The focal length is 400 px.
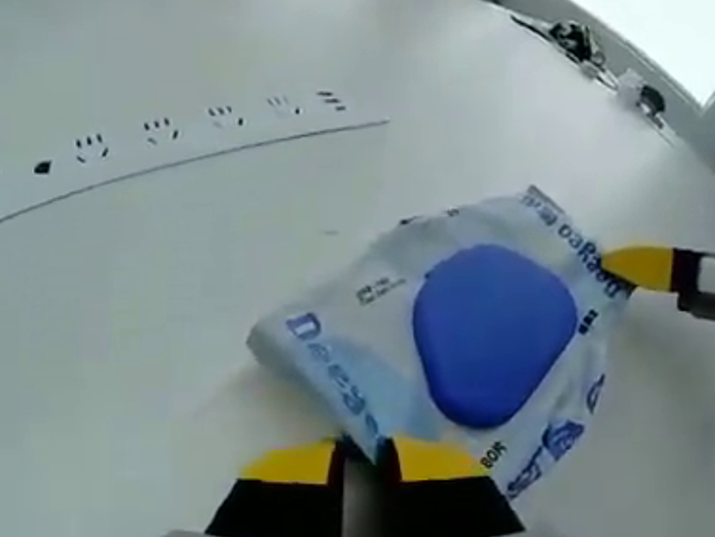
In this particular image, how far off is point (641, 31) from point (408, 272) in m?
2.271

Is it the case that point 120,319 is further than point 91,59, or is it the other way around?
point 91,59

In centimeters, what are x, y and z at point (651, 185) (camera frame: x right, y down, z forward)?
(44.1, -12.4, 47.3)

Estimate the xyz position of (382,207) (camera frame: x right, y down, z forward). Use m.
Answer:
(0.014, -0.034, 0.219)

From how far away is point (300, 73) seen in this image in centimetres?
28.7

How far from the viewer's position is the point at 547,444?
0.149 m

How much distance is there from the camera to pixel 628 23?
1445mm

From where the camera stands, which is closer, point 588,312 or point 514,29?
point 588,312

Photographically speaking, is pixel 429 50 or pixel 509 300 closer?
pixel 509 300

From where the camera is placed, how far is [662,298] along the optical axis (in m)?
0.283

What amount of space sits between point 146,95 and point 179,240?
4.90 inches

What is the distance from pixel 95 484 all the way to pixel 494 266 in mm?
198

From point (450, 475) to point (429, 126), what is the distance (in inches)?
10.60

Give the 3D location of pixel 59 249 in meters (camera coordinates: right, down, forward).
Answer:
(-0.128, -0.008, 0.138)

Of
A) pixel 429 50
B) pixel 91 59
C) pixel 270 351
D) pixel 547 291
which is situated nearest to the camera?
pixel 270 351

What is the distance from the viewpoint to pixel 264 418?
13.1 centimetres

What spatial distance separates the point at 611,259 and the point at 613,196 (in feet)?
0.687

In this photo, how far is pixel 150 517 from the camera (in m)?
0.097

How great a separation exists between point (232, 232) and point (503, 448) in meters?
0.149

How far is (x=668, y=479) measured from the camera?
166mm

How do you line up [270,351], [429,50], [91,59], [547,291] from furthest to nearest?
[429,50] → [91,59] → [547,291] → [270,351]

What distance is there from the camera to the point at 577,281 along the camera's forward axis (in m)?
0.215

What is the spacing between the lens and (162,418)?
4.65 inches
